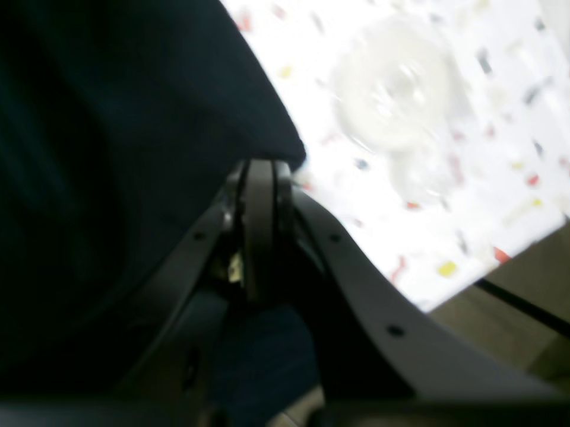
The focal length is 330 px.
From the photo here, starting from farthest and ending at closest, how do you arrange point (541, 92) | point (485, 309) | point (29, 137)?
point (485, 309)
point (541, 92)
point (29, 137)

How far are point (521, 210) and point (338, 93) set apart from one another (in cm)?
14.2

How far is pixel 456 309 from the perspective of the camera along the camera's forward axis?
107.4 centimetres

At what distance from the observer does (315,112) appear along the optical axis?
0.624 feet

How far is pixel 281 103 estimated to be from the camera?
18.3cm

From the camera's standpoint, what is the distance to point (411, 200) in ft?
0.676

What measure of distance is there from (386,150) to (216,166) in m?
0.102

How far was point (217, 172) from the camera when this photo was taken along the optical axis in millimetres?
172

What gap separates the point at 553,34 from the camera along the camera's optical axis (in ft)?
0.689

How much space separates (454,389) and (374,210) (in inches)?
6.35

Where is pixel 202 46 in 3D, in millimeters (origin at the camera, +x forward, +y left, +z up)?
(172, 44, 90)

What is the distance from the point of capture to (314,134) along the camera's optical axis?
191mm

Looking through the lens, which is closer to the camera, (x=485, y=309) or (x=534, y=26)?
(x=534, y=26)

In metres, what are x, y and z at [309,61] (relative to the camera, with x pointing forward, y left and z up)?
(0.186, -0.014, 0.086)

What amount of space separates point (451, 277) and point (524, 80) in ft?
0.430

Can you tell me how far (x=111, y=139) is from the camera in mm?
161

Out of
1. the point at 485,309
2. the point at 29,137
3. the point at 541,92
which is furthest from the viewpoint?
the point at 485,309

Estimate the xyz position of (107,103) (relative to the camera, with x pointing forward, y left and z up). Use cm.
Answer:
(15.9, 9.0, 5.6)

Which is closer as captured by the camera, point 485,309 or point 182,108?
point 182,108

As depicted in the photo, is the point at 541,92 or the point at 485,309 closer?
the point at 541,92

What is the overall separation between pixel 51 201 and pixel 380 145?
19.0cm

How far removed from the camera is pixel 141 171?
16.7 cm

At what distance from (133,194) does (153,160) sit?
0.068 feet
